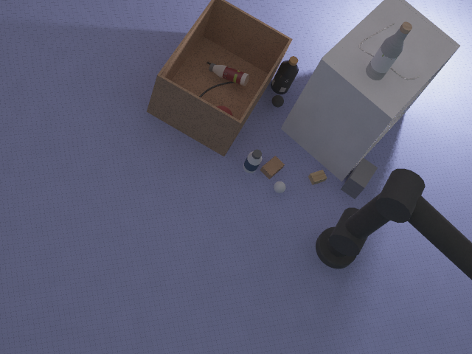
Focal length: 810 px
i need the depth for the box @ x=272, y=167
In m, please. 2.68
Under 2 m from the camera, the bottle @ x=229, y=74? No.
Does the gap between the lens and the block @ x=317, y=177 exceed 6 m? No.
Which object has the greater depth, pixel x=380, y=186 or pixel x=121, y=334? pixel x=380, y=186
What's the length of the vector from the block @ x=317, y=177 to the box @ x=272, y=167, in m? 0.16
How far apart, point to point, are pixel x=243, y=111 and the bottle @ x=229, y=74, in m? 0.14
How distant is pixel x=380, y=186 from pixel x=246, y=91, in m? 0.57
does pixel x=243, y=111 exceed 1.3 m in distance from the camera Yes.
